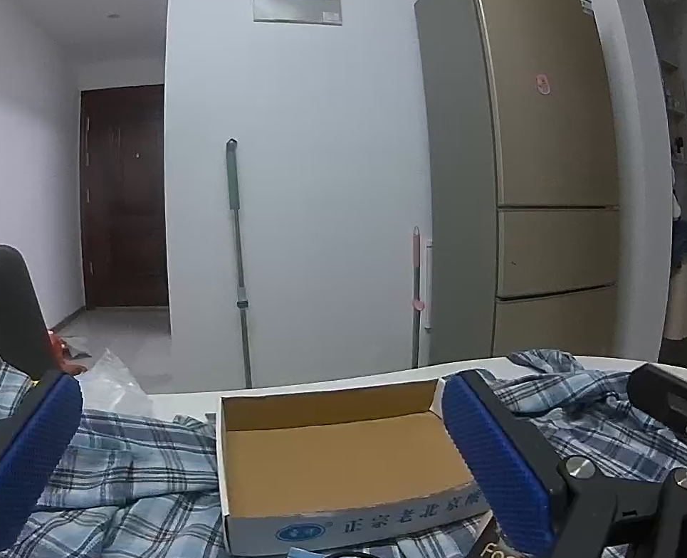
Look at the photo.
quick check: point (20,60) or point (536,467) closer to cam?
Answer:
point (536,467)
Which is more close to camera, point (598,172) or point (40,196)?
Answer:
point (598,172)
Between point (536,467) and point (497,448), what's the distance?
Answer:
approx. 1.4 cm
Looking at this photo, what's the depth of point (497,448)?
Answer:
approx. 9.0 cm
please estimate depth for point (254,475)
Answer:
approx. 34.0 cm
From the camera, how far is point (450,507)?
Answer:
approx. 27.9 cm
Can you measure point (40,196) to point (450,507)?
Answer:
approx. 348.7 cm
